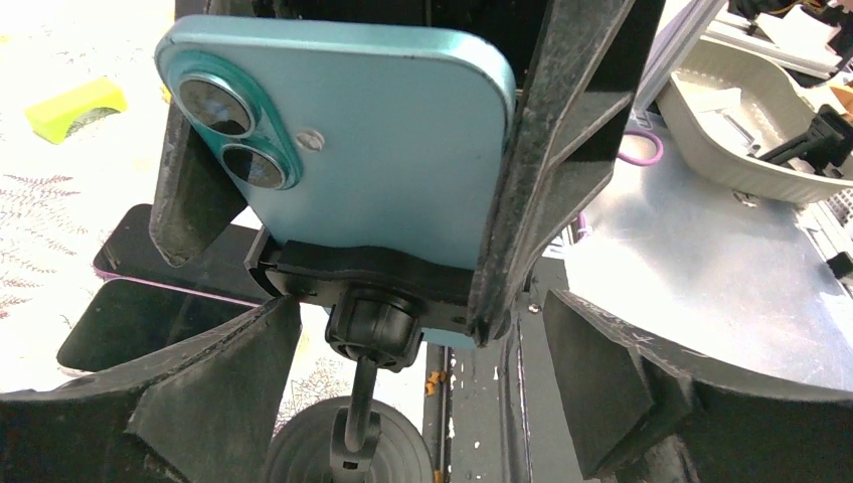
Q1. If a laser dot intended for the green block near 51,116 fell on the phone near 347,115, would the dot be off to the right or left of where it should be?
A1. right

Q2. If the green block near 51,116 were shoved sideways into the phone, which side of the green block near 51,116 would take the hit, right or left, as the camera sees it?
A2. right

